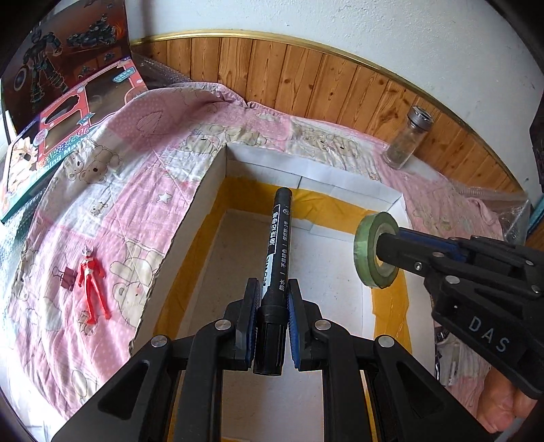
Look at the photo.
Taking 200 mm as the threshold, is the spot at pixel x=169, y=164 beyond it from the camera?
Yes.
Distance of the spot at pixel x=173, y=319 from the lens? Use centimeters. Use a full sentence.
The spot at pixel x=173, y=319 is at a depth of 15.8 cm.
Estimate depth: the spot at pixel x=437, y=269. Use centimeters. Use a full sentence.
The spot at pixel x=437, y=269 lies at roughly 7.3 cm from the camera.
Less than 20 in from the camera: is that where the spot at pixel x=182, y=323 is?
Yes.
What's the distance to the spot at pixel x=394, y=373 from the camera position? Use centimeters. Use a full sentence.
The distance between the lens and the spot at pixel x=394, y=373 is 4.7 cm.
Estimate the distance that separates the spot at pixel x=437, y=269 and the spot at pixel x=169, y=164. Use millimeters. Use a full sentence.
A straight line from the spot at pixel x=437, y=269 to the spot at pixel x=169, y=164 would be 411 mm long.
